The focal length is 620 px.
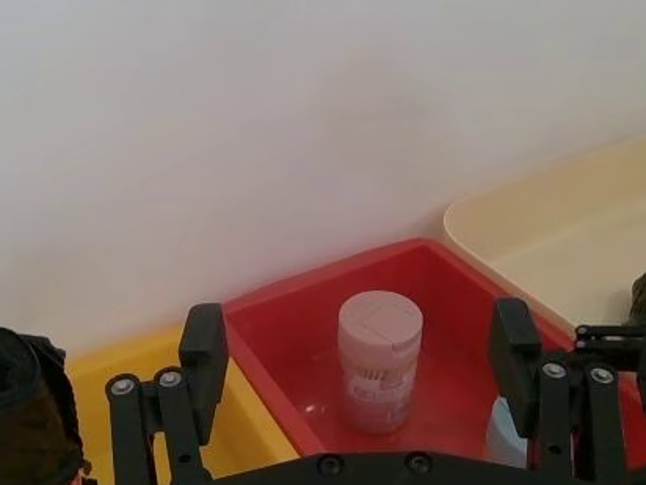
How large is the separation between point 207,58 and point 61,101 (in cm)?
7.8

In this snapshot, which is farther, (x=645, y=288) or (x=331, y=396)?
(x=645, y=288)

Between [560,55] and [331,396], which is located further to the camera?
[560,55]

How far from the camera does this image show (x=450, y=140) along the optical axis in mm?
472

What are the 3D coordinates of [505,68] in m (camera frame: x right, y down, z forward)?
(0.139, -0.132, 0.469)

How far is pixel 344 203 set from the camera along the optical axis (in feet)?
1.437

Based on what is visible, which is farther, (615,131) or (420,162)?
(615,131)

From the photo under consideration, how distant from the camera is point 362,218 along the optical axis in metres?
0.456

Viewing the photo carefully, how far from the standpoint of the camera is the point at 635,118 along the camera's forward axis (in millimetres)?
612

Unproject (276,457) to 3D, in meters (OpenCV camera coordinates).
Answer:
(-0.022, 0.103, 0.291)

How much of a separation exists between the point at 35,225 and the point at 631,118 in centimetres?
55.1

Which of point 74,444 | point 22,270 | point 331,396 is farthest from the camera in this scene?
point 331,396

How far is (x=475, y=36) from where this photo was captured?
437mm

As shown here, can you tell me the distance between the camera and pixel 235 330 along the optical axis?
15.28 inches

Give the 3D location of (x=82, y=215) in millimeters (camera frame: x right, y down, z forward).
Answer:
(-125, -14, 325)

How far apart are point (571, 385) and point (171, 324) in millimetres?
289

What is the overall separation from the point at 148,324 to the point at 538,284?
33.6cm

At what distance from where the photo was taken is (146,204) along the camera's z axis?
1.134 feet

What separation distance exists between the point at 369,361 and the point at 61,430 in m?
0.174

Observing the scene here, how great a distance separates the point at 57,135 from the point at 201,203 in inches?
3.58

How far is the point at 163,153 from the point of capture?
13.34 inches

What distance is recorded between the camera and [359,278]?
0.434 metres

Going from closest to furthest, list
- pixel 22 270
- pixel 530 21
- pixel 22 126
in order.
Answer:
pixel 22 126 → pixel 22 270 → pixel 530 21
